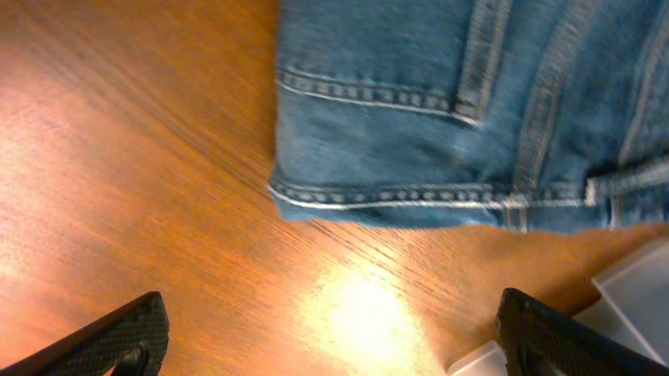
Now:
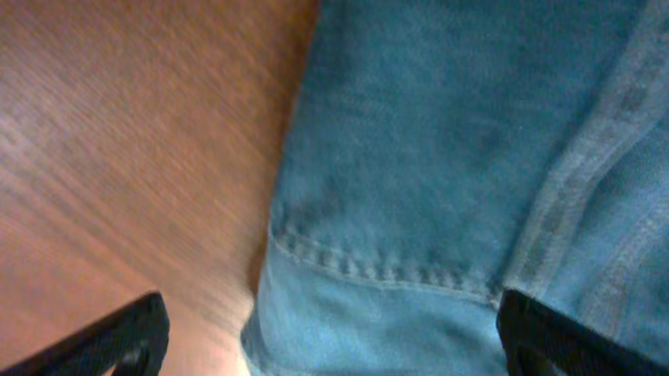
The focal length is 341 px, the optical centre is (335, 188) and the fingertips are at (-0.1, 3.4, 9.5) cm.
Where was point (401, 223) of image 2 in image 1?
[369, 48]
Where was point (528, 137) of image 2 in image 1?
out of view
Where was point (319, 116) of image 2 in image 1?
out of view
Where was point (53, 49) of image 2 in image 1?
out of view
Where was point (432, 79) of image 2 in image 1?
out of view
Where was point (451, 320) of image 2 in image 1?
[423, 137]
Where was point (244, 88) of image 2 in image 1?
out of view
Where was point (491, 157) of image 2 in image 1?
out of view
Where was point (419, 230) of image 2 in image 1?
[385, 55]
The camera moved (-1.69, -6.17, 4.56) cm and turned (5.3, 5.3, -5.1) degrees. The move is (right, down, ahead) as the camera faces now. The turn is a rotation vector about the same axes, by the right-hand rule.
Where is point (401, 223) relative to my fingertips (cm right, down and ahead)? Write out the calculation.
Same point in image 1: (369, 48)
Lens distortion: small
Corrected for the turn = (369, 48) rotated by (-5.3, -5.3, 5.1) degrees = (347, 86)
Parallax in y = 86 - 223 = -137 px
Pixels from centre = 86 - 188 = -102 px
Depth = (focal length * move down - pixels from centre * move ahead) / parallax = (341 * (-6.17) - (-102) * 4.56) / (-137) = (-2103.97 - (-465.12)) / (-137) = -1638.85 / (-137) = 12.0 cm
Right of the camera = (x - centre x) * depth / focal length = (401 - 335) * 12.0 / 341 = 2.3 cm
Down from the camera = (y - centre y) * depth / focal length = (223 - 188) * 12.0 / 341 = 1.2 cm
Offset = (right, down, depth) - fingertips = (2.3, 1.2, 12.0) - (-0.1, 3.4, 9.5) = (2.4, -2.2, 2.5) cm
Between the fingers? no
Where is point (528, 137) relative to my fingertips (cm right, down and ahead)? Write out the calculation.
Same point in image 1: out of view, so can't triangulate
Depth by eye: about 10.7 cm
Right of the camera = (x - centre x) * depth / focal length = (528 - 335) * 10.7 / 341 = 6.1 cm
Down from the camera = (y - centre y) * depth / focal length = (137 - 188) * 10.7 / 341 = -1.6 cm
Offset = (right, down, depth) - fingertips = (6.1, -1.6, 10.7) - (-0.1, 3.4, 9.5) = (6.2, -5.0, 1.2) cm
Between the fingers? no
